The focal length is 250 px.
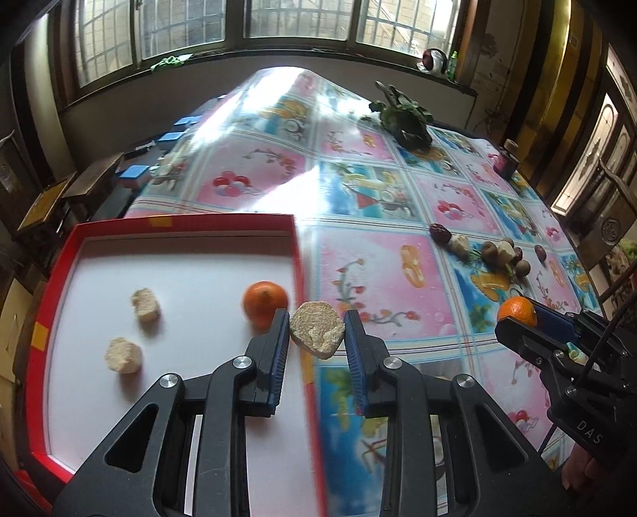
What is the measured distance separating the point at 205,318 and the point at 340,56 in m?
1.318

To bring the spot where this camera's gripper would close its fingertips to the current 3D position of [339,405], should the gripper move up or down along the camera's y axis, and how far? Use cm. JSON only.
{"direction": "down", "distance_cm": 7.2}

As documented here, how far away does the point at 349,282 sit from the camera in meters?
0.224

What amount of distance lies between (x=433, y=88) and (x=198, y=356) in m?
1.545

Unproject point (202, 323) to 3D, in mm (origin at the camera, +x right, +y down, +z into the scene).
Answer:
(-90, 51, 176)

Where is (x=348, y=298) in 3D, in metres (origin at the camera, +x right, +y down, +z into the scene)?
(0.030, 0.034, 0.214)

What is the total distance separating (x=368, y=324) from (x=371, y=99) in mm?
1319

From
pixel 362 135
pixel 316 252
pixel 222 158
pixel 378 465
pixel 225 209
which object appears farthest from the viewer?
pixel 362 135

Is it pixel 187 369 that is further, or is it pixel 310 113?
pixel 310 113

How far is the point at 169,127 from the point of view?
109.2cm

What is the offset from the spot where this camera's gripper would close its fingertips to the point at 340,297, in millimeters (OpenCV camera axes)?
(23, -1, 84)

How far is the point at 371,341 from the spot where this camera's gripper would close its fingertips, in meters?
0.042

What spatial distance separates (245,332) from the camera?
17.9cm

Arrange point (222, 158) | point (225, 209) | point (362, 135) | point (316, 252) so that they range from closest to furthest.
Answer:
point (316, 252)
point (225, 209)
point (222, 158)
point (362, 135)

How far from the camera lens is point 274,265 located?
221 mm

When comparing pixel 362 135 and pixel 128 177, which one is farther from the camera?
pixel 362 135

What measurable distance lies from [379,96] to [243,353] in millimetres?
1387

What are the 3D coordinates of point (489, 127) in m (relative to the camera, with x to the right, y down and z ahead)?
(1.134, -0.858, 1.120)

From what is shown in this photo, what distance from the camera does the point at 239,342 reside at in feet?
0.566

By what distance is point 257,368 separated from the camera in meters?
0.077

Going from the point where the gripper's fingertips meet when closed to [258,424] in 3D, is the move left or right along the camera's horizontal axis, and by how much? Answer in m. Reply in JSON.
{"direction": "left", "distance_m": 0.039}

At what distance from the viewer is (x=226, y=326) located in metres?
0.178

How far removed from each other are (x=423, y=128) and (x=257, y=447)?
0.550 meters

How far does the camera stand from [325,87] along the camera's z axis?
0.460 meters

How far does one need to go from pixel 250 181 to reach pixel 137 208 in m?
0.151

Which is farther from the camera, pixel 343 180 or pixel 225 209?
pixel 343 180

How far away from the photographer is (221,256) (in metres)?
0.219
